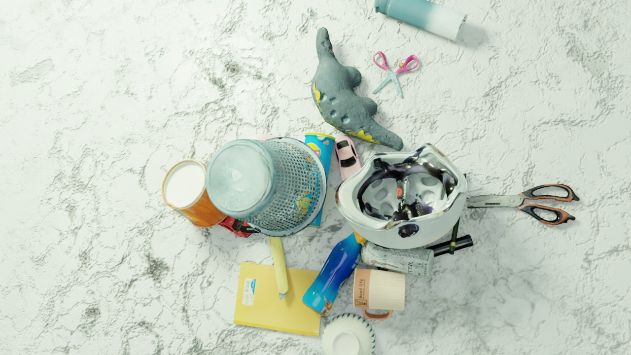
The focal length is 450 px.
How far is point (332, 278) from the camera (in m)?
0.964
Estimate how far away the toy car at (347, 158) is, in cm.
105.2
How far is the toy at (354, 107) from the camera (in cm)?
105.5
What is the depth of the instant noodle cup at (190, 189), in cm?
105.7
